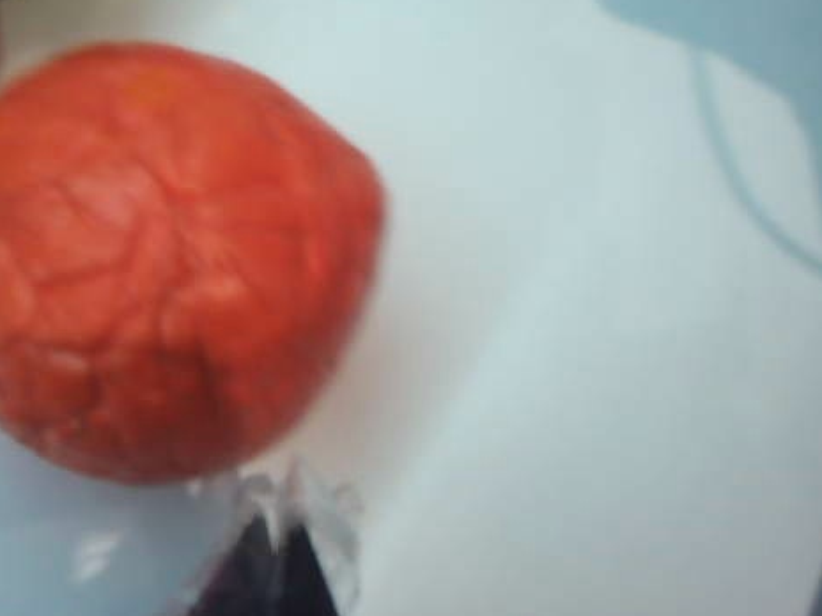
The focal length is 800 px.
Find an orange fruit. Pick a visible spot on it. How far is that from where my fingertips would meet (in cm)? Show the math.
Where the fingertips would meet: at (273, 554), depth ≈ 9.5 cm
Orange fruit: at (149, 234), depth ≈ 10.3 cm
Forward = object depth - fingertip depth = 10.3 - 9.5 = 0.8 cm
Right of the fingertips ≈ -1.7 cm
Down from the fingertips ≈ -3.8 cm
Total distance = √(forward² + right² + down²) = √(0.8² + (-1.7)² + (-3.8)²) = 4.2 cm
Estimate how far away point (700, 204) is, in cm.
22.3
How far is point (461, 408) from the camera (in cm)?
17.9
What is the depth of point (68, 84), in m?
0.11
